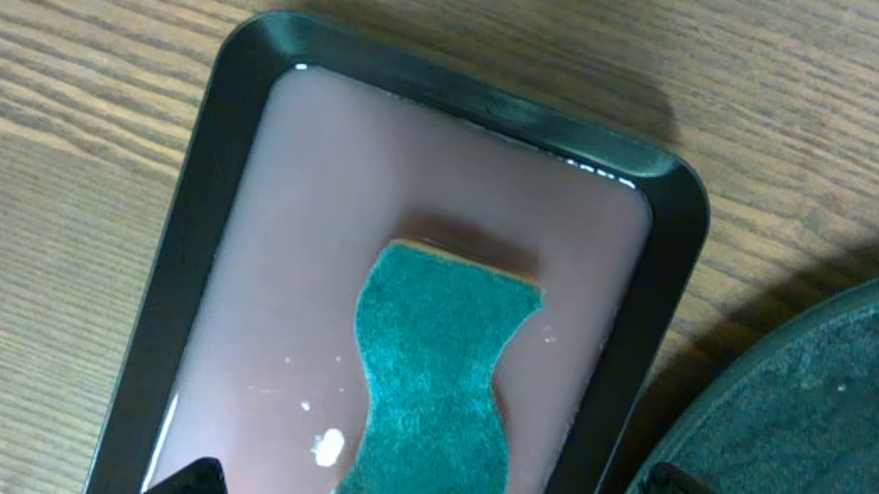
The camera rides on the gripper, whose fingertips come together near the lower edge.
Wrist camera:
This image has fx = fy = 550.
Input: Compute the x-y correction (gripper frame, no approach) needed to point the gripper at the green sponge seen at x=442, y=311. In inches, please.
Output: right by 0.2 inches, down by 1.0 inches
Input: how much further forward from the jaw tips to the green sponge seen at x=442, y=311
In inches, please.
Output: about 4.6 inches
